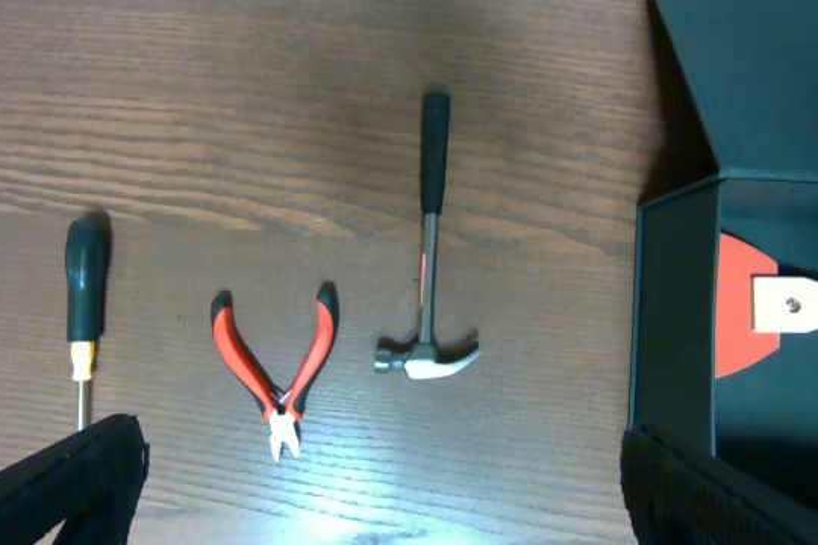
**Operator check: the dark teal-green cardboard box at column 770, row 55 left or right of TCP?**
right

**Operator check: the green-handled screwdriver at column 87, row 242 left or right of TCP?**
left

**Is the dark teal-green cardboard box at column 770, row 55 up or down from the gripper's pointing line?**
up

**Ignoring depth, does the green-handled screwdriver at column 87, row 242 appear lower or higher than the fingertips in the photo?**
higher

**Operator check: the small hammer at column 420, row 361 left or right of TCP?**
right

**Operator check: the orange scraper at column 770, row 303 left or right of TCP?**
right

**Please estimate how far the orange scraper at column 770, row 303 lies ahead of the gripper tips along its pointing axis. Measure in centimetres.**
18.5 centimetres

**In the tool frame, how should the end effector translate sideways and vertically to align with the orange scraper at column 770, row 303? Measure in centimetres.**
right: 23.2 centimetres and down: 7.3 centimetres

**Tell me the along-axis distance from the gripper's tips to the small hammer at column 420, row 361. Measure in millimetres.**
178 millimetres

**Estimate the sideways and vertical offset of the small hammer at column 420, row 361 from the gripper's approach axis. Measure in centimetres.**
right: 2.2 centimetres and down: 11.0 centimetres

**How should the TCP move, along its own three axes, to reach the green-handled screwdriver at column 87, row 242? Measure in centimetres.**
left: 18.3 centimetres, down: 4.4 centimetres and forward: 20.7 centimetres

